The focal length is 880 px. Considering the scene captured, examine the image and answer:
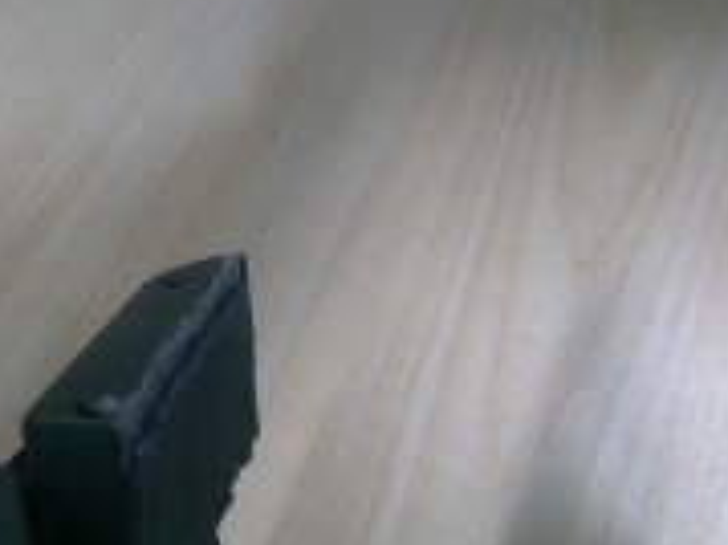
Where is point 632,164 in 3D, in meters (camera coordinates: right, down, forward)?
(0.049, -0.020, 0.157)

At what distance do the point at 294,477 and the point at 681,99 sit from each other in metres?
0.103

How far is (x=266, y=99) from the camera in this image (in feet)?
0.516

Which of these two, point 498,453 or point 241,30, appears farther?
point 241,30

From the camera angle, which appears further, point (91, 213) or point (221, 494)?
point (91, 213)

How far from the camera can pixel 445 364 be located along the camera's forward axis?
0.447ft

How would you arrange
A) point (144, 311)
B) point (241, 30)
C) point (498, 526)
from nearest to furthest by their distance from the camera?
point (144, 311) → point (498, 526) → point (241, 30)

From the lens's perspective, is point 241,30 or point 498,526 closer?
point 498,526

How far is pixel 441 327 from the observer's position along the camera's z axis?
0.456 ft

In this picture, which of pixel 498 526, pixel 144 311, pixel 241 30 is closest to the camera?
pixel 144 311

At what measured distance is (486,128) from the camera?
15.8cm

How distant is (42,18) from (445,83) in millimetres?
73

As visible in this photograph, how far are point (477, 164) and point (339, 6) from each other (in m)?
0.043

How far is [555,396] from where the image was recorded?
0.135m

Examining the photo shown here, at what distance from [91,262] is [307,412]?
1.62 inches

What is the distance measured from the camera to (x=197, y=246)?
142 millimetres

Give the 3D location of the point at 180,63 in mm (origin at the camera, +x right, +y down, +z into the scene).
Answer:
(-32, -37, 159)

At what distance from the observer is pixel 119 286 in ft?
0.453

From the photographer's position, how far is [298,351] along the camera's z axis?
135 millimetres

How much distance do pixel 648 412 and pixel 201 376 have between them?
8.0 centimetres

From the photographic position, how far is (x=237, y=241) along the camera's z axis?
14.3cm

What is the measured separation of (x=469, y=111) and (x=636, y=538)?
0.079m

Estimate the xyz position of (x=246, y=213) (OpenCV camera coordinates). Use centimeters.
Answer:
(-1.9, -1.0, 14.6)
